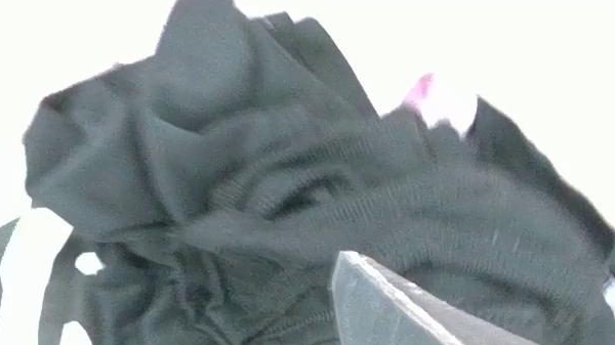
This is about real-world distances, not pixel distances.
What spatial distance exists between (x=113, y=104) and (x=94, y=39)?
0.22 meters

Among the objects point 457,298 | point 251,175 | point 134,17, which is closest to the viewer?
point 457,298

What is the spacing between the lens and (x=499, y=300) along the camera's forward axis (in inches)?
9.71

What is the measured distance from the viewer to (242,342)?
0.885 feet

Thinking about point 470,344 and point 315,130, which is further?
point 315,130

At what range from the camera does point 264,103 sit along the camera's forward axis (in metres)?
0.28

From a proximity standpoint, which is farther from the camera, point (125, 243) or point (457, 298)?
point (125, 243)

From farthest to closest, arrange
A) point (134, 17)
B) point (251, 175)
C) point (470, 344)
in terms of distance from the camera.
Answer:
point (134, 17) → point (251, 175) → point (470, 344)

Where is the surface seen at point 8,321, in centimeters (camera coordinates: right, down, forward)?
(-12.1, 6.1, 25.0)

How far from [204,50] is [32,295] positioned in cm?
12.4

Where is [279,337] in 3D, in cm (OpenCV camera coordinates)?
(-1.2, 6.8, 27.2)

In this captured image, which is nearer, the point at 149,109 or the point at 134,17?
the point at 149,109

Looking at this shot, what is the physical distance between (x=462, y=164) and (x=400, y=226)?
0.04 meters

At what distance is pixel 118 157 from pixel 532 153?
0.675ft

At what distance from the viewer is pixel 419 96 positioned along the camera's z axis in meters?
0.37

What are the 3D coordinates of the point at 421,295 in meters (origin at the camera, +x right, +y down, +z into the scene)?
(0.019, 0.021, 0.118)

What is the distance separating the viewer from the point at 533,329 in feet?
0.79

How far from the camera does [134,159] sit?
26.0 cm

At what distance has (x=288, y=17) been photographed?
31.8 centimetres

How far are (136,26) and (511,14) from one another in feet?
0.86

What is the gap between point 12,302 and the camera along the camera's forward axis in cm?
25.3

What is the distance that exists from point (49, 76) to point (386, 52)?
230mm

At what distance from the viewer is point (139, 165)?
26.1 cm
